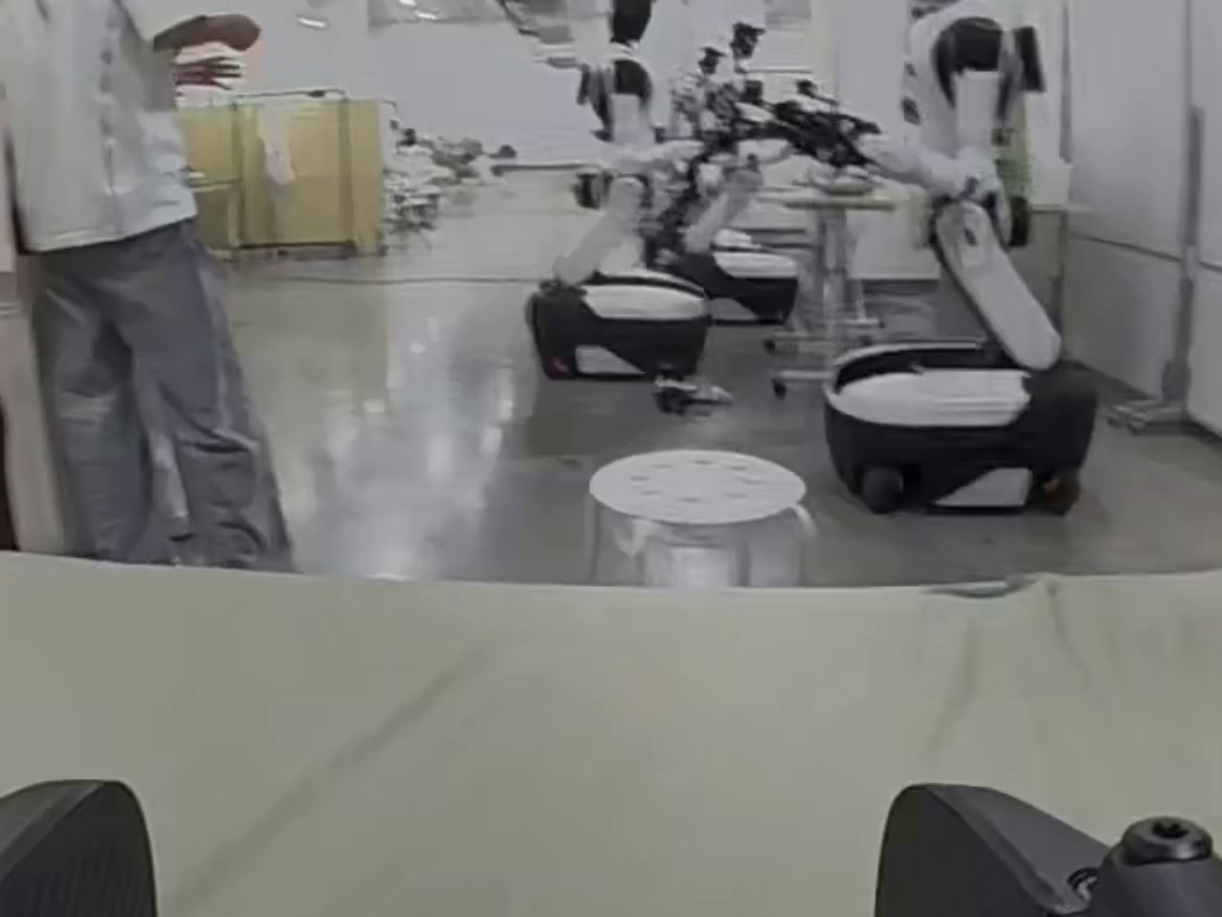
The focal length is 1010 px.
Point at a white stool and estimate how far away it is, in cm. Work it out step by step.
Location: (667, 515)
Edge pixels: (592, 518), (808, 518)
Size in pixels = 808 - 592 = 216 px
Actual size ~ 29.9 cm
Distance = focal length * actual size / size in pixels = 1010 * 29.9 / 216 = 139.8 cm
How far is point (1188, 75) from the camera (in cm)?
279.0
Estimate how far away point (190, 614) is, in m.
1.021
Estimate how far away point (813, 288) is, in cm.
464.0
